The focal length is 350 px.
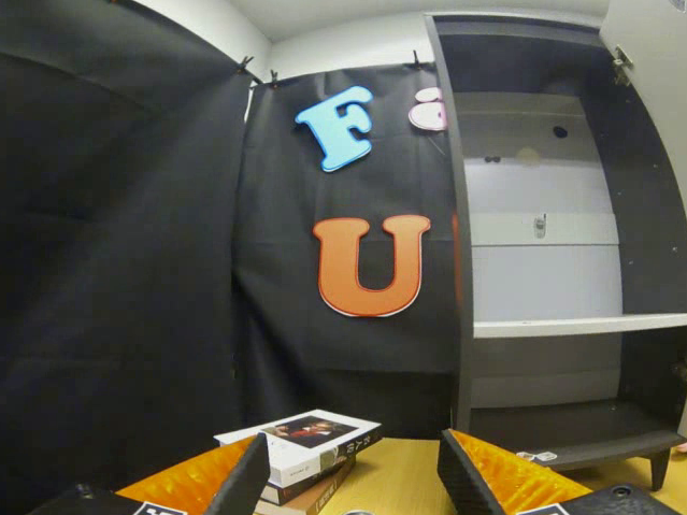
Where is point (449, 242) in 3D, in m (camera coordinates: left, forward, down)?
(-0.255, 0.800, -0.044)

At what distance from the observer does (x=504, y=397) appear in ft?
1.72

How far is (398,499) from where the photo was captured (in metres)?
0.41

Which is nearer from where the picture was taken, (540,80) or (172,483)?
(172,483)

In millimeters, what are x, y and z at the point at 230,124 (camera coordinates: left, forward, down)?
(359, 975, -483)

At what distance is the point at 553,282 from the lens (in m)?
0.55

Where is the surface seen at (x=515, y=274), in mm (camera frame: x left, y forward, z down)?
(-317, 578, 31)

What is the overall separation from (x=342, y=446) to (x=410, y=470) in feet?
0.62

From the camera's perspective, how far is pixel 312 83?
112.4cm

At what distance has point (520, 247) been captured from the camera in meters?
0.58

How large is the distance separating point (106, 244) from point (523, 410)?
0.96m

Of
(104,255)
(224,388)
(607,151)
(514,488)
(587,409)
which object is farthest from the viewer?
(224,388)

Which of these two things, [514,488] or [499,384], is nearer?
[514,488]

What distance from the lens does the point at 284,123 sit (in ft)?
3.52

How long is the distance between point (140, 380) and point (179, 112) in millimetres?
820

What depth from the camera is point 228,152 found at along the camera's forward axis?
958mm

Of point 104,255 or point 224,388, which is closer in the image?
point 104,255

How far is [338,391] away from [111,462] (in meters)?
0.63

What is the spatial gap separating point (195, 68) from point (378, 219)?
80.8 centimetres

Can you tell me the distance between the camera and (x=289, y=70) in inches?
52.19

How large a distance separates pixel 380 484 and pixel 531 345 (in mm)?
388

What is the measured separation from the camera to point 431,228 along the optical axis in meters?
0.83

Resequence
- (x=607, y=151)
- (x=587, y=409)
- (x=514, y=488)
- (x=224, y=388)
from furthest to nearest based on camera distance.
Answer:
(x=224, y=388), (x=607, y=151), (x=587, y=409), (x=514, y=488)
